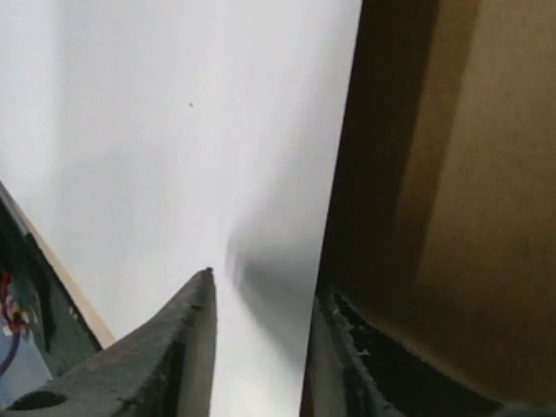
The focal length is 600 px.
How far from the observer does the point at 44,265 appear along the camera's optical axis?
413 millimetres

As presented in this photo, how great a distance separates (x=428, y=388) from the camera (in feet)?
0.26

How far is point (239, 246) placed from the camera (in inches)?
6.96

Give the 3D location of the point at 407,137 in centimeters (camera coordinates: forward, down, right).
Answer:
(11.8, -1.4, 2.6)

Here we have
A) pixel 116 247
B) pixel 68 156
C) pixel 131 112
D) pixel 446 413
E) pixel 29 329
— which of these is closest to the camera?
pixel 446 413

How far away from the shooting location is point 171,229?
0.696 feet

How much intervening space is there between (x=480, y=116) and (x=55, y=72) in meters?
0.22

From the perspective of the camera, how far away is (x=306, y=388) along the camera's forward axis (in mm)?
166

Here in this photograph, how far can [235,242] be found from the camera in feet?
0.58

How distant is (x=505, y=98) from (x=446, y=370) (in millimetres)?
61

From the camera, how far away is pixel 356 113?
12.7cm

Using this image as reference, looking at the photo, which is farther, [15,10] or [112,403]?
[15,10]

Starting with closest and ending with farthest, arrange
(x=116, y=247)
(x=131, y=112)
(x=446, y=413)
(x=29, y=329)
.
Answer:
(x=446, y=413)
(x=131, y=112)
(x=116, y=247)
(x=29, y=329)

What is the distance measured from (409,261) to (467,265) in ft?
0.05

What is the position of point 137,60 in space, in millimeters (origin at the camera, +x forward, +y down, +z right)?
(200, -50, -48)

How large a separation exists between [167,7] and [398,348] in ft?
0.41

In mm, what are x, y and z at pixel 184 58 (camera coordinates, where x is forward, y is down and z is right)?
(175, -44, -28)

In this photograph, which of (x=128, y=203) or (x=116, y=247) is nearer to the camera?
(x=128, y=203)

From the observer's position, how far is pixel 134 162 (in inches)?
8.80

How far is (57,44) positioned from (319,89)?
171 mm

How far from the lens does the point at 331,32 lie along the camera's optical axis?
122mm

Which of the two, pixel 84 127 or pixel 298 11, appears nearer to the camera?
pixel 298 11

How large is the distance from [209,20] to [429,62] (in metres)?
0.07
